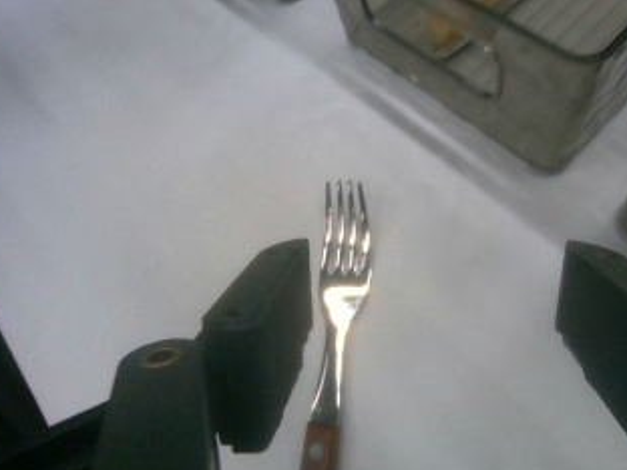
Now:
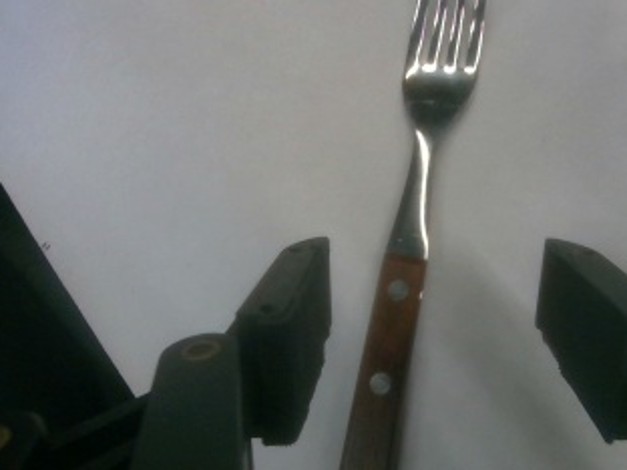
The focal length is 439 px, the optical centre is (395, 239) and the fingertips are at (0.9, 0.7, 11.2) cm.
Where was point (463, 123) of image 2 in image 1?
[363, 311]
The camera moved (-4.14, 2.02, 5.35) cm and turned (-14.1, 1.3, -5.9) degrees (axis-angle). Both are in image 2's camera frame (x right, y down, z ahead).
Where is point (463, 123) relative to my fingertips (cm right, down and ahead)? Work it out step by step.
In image 1: (363, 311)
Lens distortion: small
Corrected for the turn = (363, 311) rotated by (14.1, -1.3, 5.9) degrees = (352, 198)
Disparity in x = 352 - 463 = -111 px
Pixels from centre = 352 - 395 = -43 px
Depth = (focal length × move right - pixels from centre × move ahead) / disparity = (439 × (-4.14) - (-43) × 5.35) / (-111) = (-1817.46 - (-230.05)) / (-111) = -1587.41 / (-111) = 14.3 cm
Right of the camera = (x - centre x) × depth / focal length = (463 - 395) × 14.3 / 439 = 2.2 cm
Down from the camera = (y - centre y) × depth / focal length = (123 - 239) × 14.3 / 439 = -3.8 cm
From the fingertips = (right, down, depth) - fingertips = (2.2, -3.8, 14.3) - (0.9, 0.7, 11.2) = (1.3, -4.5, 3.1) cm
Between the fingers? no
